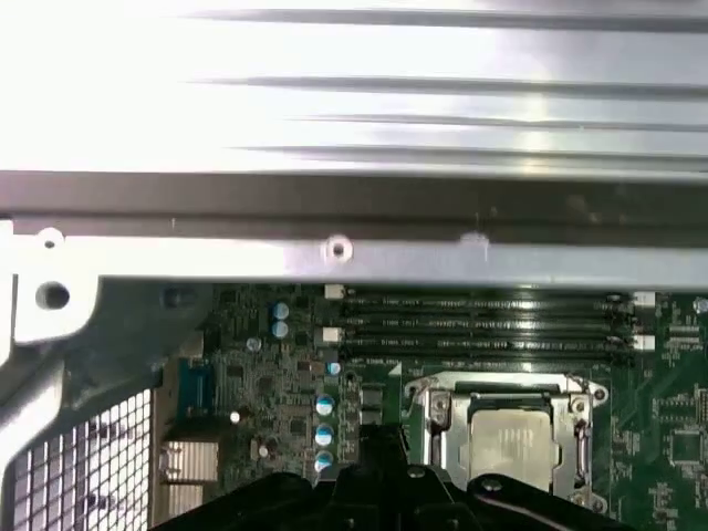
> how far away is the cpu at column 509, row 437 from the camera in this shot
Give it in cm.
21.2 cm
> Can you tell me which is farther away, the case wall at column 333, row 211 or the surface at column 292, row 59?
the surface at column 292, row 59
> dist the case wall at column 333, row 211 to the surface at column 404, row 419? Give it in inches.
6.8 in
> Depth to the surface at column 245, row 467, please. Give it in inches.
8.7 in
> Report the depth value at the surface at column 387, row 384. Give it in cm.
22.2 cm
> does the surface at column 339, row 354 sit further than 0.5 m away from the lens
nope
